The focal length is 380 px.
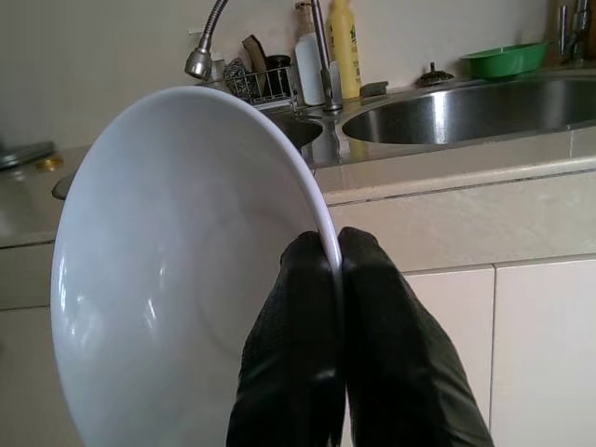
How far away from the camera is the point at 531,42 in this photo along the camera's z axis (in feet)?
2.466

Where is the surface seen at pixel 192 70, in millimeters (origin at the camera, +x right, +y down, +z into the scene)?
(-161, -228, 575)

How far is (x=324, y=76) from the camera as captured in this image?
70.6 centimetres

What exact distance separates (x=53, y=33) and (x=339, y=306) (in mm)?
1058

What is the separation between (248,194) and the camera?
135 millimetres

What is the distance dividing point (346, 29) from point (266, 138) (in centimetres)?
73.9

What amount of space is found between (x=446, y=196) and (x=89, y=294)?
24.4 cm

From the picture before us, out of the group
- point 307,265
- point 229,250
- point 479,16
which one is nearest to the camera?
point 307,265

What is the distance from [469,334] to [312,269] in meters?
0.330

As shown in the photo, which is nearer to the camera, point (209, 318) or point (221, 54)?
point (209, 318)

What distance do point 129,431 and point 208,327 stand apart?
4.5cm

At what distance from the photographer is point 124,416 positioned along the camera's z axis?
0.460ft

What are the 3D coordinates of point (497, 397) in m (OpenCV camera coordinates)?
(0.201, 0.178, 0.375)

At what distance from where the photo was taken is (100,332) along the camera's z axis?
149mm

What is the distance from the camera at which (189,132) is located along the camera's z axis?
0.409 ft

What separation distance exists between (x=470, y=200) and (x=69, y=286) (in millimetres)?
264

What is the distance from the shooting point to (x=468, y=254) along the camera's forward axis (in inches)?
12.06

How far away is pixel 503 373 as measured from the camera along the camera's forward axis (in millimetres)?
361

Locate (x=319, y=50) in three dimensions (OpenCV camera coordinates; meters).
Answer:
(0.041, -0.309, 0.689)

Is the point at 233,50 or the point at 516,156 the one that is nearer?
the point at 516,156

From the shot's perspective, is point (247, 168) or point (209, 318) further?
point (209, 318)

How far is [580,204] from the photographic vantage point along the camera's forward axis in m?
0.276

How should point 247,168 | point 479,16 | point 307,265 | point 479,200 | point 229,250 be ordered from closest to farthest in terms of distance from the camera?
point 307,265, point 247,168, point 229,250, point 479,200, point 479,16
